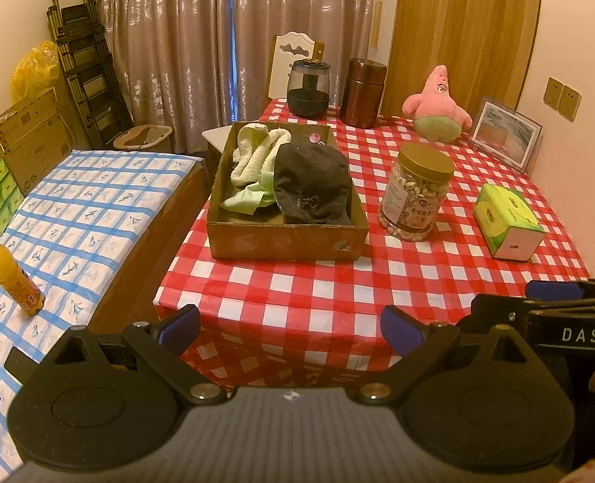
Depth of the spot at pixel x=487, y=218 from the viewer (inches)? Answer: ~18.1in.
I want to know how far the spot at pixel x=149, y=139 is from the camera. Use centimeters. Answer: ~186.0cm.
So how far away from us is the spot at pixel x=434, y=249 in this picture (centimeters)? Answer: ~45.6cm.
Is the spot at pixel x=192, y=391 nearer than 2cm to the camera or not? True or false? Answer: False.
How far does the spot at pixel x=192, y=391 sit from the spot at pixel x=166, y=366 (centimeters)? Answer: ~1.4cm.
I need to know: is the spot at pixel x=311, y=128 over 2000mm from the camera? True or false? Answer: False.
